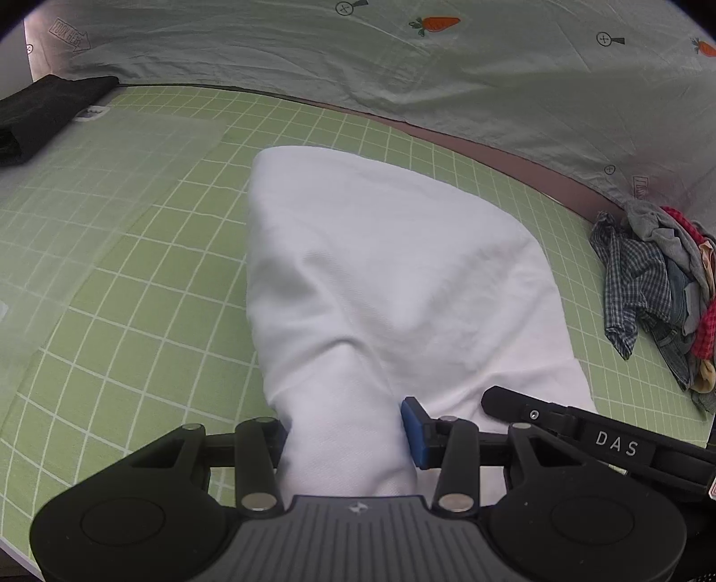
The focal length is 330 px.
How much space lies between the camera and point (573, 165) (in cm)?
50.0

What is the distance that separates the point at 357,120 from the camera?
0.475m

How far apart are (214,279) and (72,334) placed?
0.454 ft

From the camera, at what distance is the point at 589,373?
34.7 centimetres

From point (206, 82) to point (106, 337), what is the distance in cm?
49.6

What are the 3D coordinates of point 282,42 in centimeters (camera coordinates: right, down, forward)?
(-12.0, -45.8, 39.1)

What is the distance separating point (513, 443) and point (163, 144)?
479 mm

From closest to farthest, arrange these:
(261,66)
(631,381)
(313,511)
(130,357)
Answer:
(313,511), (130,357), (631,381), (261,66)

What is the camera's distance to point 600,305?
0.430 m

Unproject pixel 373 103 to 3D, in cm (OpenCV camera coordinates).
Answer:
(2.9, -36.4, 46.6)

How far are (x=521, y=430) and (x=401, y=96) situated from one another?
54.4cm

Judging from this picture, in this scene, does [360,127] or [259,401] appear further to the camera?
[360,127]

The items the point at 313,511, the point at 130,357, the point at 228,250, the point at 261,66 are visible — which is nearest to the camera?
the point at 313,511

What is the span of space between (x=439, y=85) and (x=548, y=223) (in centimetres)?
29.8

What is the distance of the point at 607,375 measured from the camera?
1.169ft

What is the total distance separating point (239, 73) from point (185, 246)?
392mm

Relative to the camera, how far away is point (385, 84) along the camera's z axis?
17.27 inches

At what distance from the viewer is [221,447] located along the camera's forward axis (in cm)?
8.6

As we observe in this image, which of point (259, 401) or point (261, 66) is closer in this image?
point (259, 401)

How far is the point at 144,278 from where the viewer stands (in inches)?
9.79

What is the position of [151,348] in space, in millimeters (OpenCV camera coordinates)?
(-156, 19, 220)

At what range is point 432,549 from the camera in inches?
1.85

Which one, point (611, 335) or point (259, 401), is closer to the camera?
point (259, 401)
